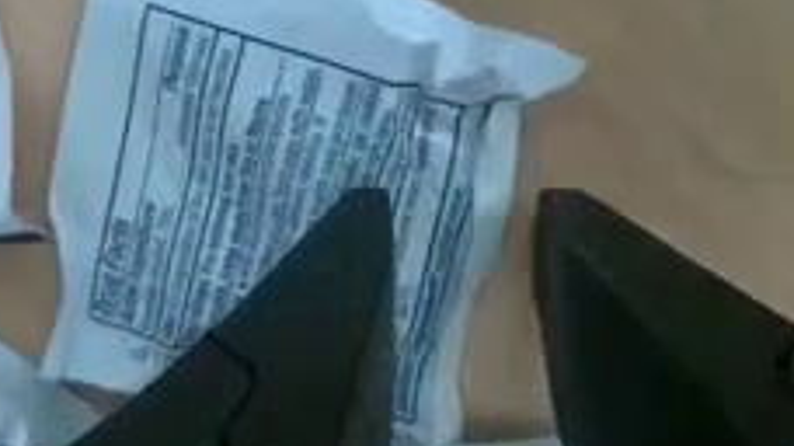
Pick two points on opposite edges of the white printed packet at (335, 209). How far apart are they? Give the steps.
Real span: about 4.6 cm
Edges: (60, 127), (500, 259)
Apparent span = sqrt((500 - 60)^2 + (259 - 127)^2) = 459 px
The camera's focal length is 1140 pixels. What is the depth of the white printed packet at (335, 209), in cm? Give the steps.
Depth = focal length * real span / apparent span = 1140 * 4.6 / 459 = 11.4 cm
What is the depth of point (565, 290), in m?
0.10
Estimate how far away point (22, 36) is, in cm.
11.5
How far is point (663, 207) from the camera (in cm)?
11.3
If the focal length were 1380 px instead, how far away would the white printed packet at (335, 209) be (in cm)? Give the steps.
Depth = focal length * real span / apparent span = 1380 * 4.6 / 459 = 13.8 cm
